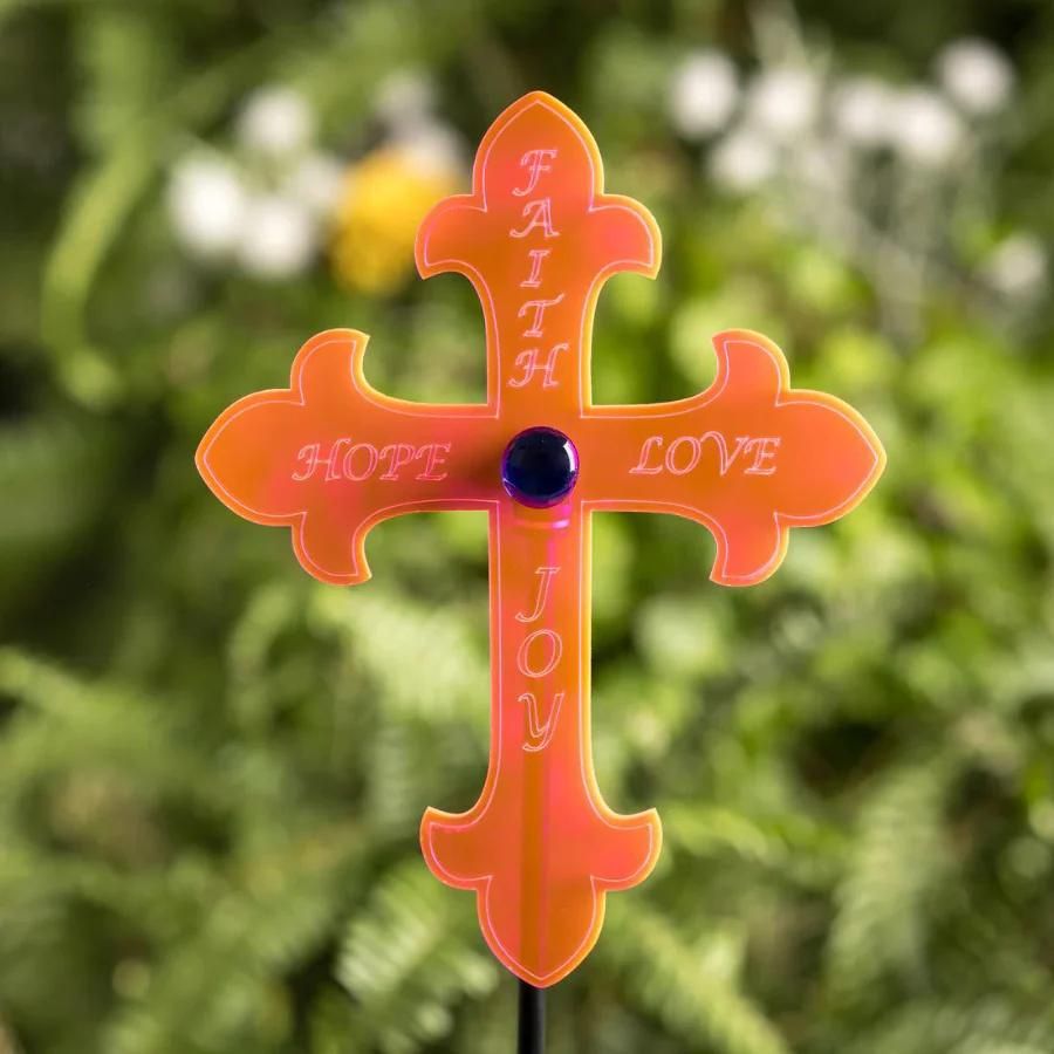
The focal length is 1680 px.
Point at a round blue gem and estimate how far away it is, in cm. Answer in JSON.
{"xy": [539, 467], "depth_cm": 37.7}
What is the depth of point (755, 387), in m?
0.395
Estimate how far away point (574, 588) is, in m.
0.391
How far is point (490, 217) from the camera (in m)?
0.392
